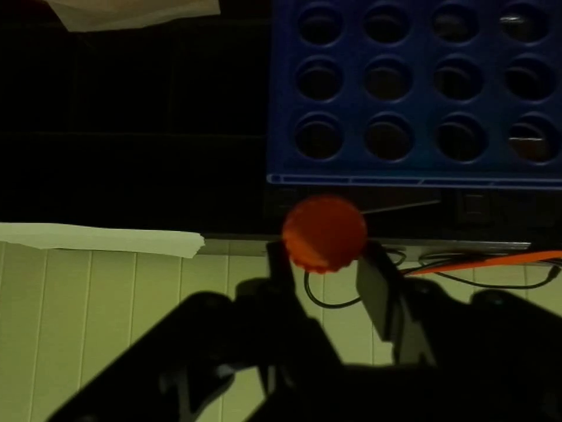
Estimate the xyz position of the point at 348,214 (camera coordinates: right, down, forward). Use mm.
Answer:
(25, 1, 160)

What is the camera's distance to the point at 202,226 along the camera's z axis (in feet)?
1.547

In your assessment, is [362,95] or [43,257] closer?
[362,95]

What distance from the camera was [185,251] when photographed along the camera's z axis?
658 millimetres

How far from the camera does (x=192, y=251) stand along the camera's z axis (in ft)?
2.146

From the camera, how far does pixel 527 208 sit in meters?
0.487

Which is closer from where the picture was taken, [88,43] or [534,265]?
[88,43]

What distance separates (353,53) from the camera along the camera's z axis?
0.235 meters

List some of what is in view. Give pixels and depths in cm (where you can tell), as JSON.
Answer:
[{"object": "rack", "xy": [423, 105], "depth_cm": 22.9}, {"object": "orange ring", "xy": [324, 231]}]

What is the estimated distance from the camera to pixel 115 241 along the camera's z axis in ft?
1.737

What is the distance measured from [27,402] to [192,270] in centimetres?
38.3

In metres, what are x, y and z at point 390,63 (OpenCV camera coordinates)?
(0.059, -0.080, 0.238)

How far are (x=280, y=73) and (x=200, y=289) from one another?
1.899 feet

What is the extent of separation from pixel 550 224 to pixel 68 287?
2.465 feet

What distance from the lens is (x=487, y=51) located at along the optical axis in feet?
0.771

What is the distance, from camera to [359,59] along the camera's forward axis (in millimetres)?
234

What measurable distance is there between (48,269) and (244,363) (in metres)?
0.789
